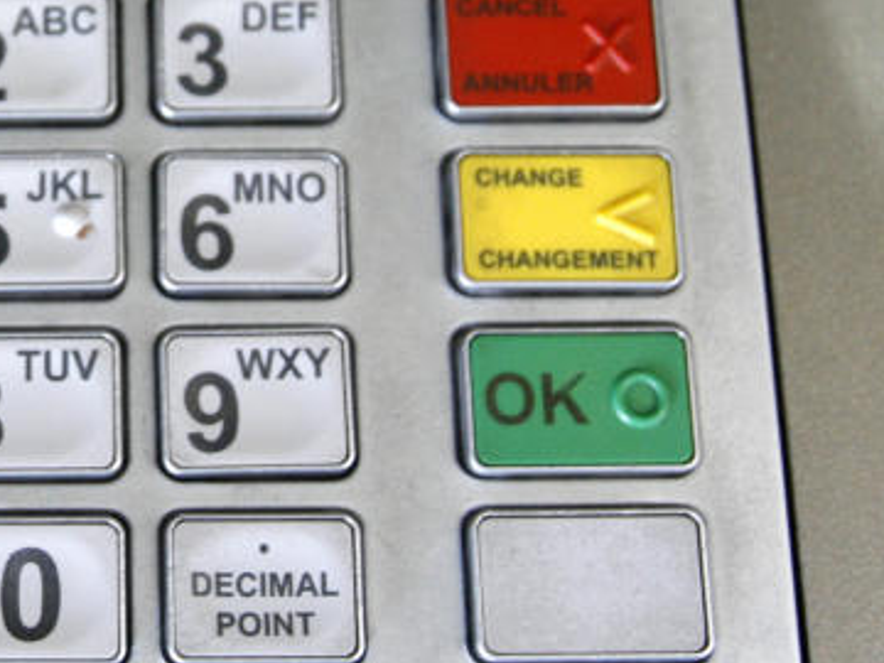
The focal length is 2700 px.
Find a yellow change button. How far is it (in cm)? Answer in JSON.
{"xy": [563, 219], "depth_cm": 28.3}
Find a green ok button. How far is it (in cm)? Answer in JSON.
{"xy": [575, 399], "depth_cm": 27.7}
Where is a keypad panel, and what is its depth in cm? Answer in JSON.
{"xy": [195, 337], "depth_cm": 27.9}
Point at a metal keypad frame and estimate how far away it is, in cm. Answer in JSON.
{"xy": [372, 308], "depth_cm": 28.0}
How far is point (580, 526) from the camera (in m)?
0.274
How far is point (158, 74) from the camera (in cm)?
28.9
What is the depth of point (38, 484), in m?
0.275
